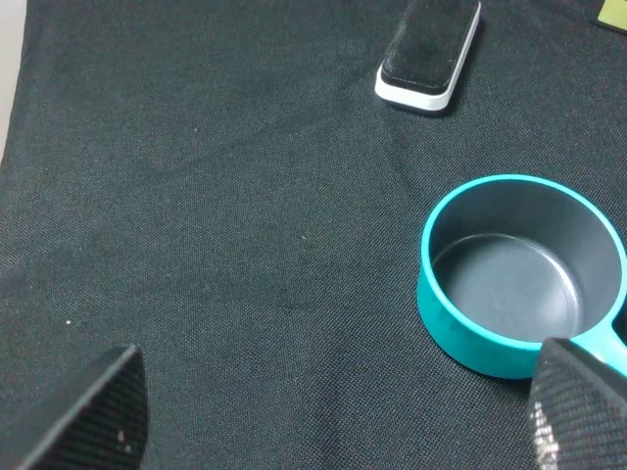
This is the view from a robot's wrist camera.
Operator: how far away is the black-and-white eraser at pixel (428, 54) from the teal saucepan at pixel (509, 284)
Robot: Around 19.0 cm
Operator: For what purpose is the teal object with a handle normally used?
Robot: Cooking or heating food
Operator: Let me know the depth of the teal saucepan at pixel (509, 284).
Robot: Around 36.9 cm
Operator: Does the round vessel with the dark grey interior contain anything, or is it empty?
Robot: The vessel is empty.
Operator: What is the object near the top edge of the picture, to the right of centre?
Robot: A black-and-white block resembling an eraser
